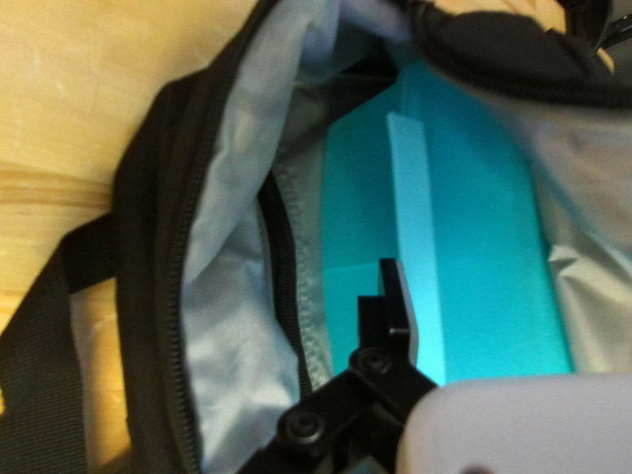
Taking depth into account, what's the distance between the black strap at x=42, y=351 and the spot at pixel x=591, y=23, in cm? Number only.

62.3

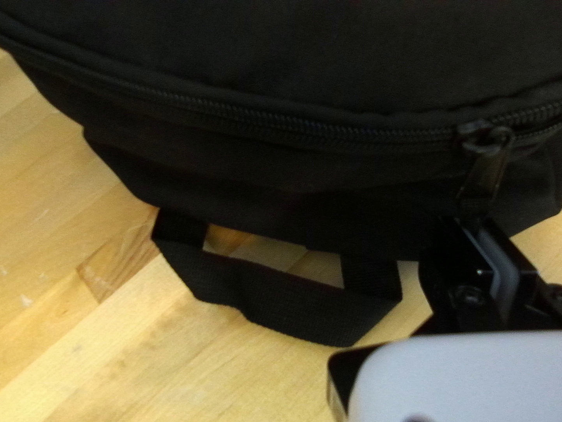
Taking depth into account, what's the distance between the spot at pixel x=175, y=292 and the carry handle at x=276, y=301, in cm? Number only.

5.9

